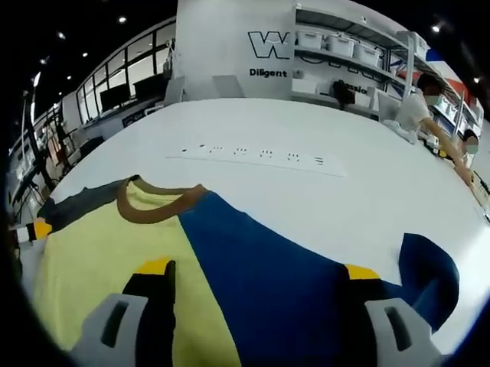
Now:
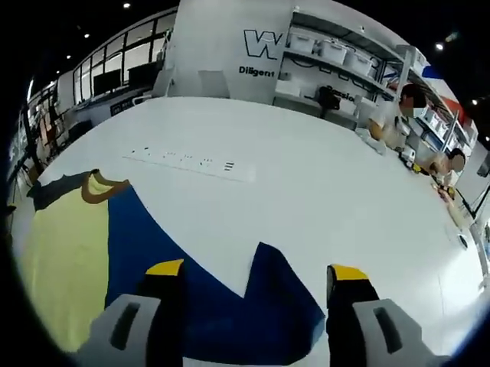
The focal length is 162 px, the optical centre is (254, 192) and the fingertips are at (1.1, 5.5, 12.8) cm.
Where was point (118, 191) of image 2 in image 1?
[193, 202]
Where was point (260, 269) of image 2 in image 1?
[409, 257]
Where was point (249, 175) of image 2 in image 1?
[340, 168]
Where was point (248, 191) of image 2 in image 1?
[352, 184]
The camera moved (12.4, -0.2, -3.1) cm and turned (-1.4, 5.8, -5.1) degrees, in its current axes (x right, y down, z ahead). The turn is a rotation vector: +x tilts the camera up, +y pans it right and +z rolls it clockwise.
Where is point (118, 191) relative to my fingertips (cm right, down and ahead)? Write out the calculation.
Same point in image 1: (193, 202)
Lens distortion: too large to triangulate
Depth by eye ≈ 18.6 cm
Right of the camera ≈ -21.2 cm
Down from the camera ≈ -0.1 cm
From the fingertips = (right, down, depth) - fingertips = (-21.2, -0.1, 18.6) - (1.1, 5.5, 12.8) = (-22.3, -5.6, 5.8) cm
Would closing now pinch that exact spot? no
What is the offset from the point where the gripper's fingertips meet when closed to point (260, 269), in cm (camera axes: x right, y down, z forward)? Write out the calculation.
Same point in image 1: (409, 257)
Lens distortion: too large to triangulate
Depth by eye ≈ 15.0 cm
Right of the camera ≈ 0.6 cm
Down from the camera ≈ 7.8 cm
From the fingertips = (right, down, depth) - fingertips = (0.6, 7.8, 15.0) - (1.1, 5.5, 12.8) = (-0.5, 2.3, 2.2) cm
Would closing now pinch that exact spot? no
